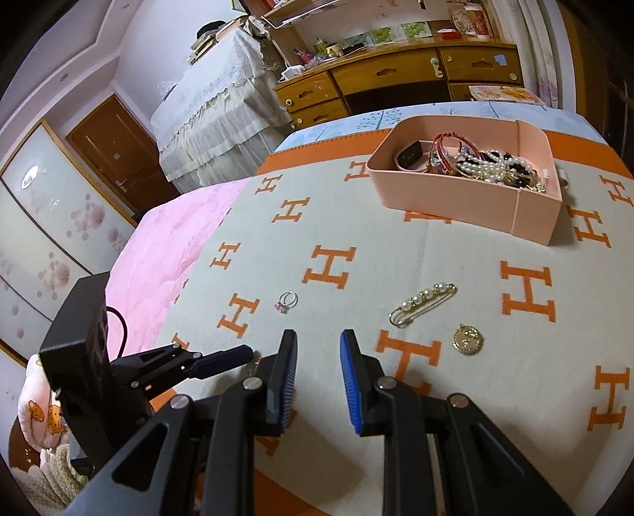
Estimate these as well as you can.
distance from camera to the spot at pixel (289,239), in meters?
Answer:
Roughly 0.274 m from the viewpoint.
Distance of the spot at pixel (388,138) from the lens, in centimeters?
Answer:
That's 22.6 cm.
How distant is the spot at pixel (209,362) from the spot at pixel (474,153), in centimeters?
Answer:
Approximately 32.3 cm.
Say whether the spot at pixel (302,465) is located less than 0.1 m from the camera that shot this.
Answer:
No
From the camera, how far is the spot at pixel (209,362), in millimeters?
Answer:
177 mm, roughly.
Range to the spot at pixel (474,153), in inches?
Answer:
That's 7.6 in.
